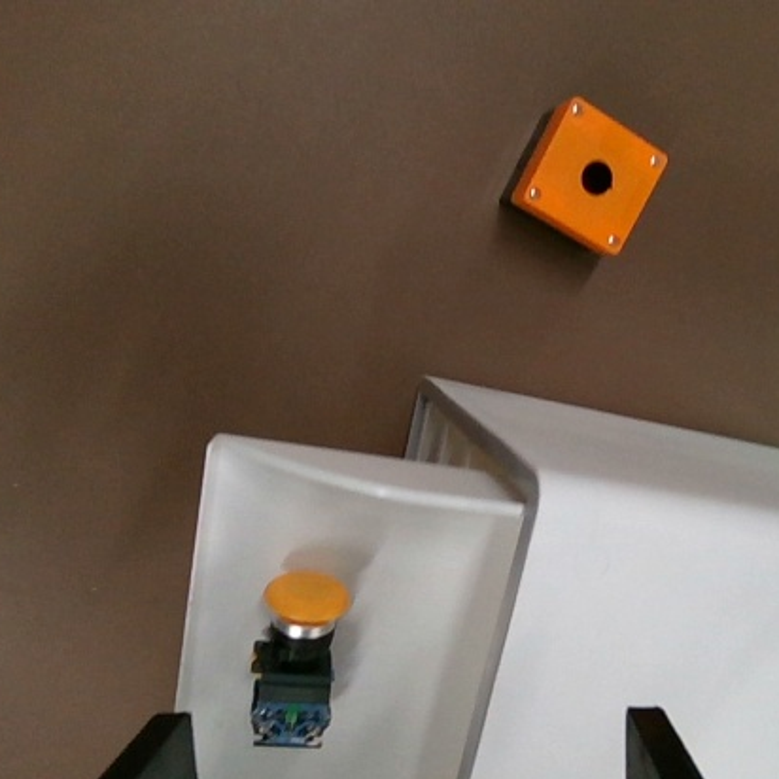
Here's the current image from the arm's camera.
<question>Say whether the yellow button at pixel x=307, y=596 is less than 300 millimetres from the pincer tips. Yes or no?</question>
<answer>yes</answer>
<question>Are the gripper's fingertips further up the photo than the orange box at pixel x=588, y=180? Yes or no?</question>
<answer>no</answer>
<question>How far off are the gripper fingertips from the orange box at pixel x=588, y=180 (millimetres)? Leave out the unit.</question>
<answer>418</answer>
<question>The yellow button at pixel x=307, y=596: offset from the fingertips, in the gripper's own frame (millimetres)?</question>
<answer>56 left; 22 down; 164 forward</answer>
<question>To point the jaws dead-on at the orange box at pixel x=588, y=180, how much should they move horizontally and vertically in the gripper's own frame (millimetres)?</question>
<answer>100 right; 206 up</answer>
